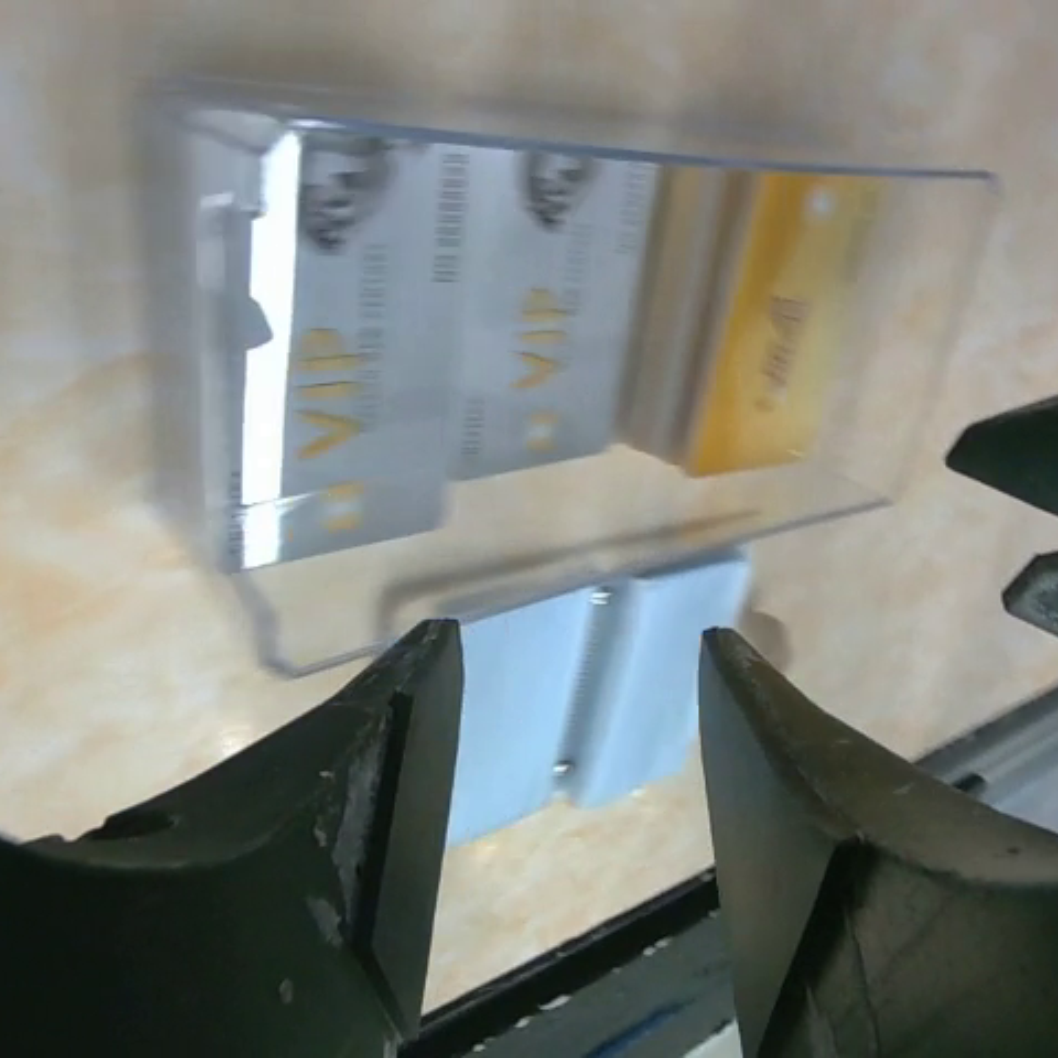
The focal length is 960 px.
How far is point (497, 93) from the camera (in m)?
0.215
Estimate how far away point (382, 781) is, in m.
0.091
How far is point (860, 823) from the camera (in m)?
0.073
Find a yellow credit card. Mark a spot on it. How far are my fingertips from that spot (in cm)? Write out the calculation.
Where the fingertips would meet: at (573, 653), depth ≈ 14.9 cm
Yellow credit card: at (781, 331), depth ≈ 26.0 cm
Forward = object depth - fingertip depth = 26.0 - 14.9 = 11.1 cm
Right of the fingertips ≈ 5.7 cm
Down from the fingertips ≈ -7.3 cm
Straight-line distance = √(forward² + right² + down²) = √(11.1² + 5.7² + (-7.3)²) = 14.5 cm
